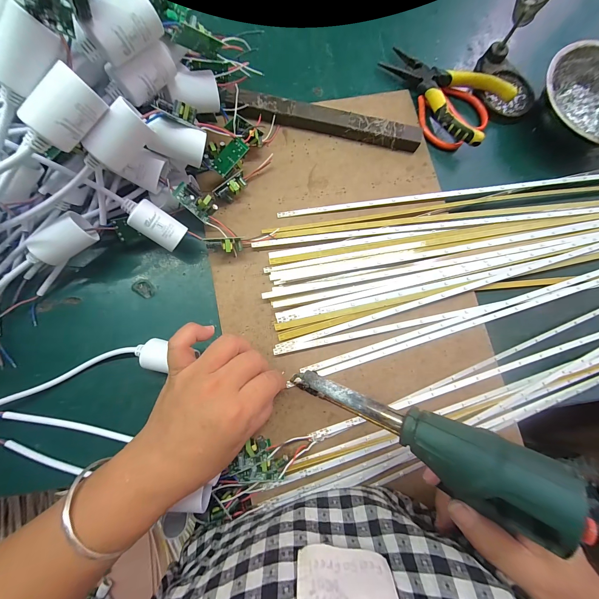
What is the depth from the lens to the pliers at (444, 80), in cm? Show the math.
Edge pixels: (378, 63), (483, 140)
Physical span across the line of sight ≈ 14.9 cm
Span in pixels = sqrt((483 - 378)^2 + (140 - 63)^2) = 130 px
Focal length ≈ 260 px
Depth = focal length * physical span / span in pixels = 260 * 14.9 / 130 = 29.8 cm
